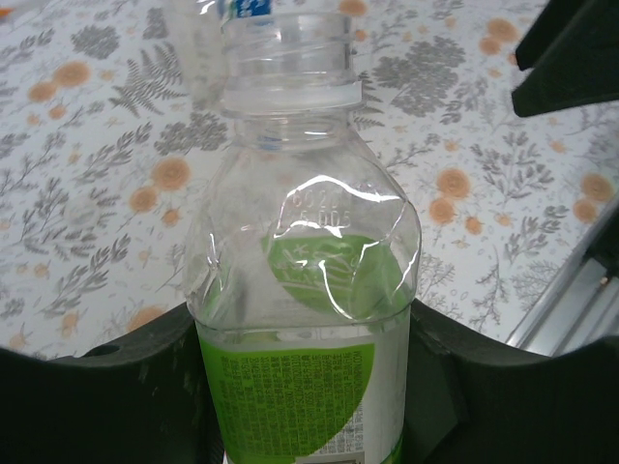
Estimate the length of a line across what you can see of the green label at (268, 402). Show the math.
Physical size ≈ 3.4 cm
Edge pixels: (214, 401), (358, 405)
Size in the image = √((358 - 214)² + (405 - 401)²) = 144 px
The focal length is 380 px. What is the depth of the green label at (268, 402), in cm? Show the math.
Depth = focal length · physical size / size in the image = 380 · 3.4 / 144 = 9.0 cm
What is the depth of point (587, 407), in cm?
3.7
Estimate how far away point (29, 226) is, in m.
0.39
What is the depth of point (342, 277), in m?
0.08
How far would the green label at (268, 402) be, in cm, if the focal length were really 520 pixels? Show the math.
Depth = focal length · physical size / size in the image = 520 · 3.4 / 144 = 12.3 cm
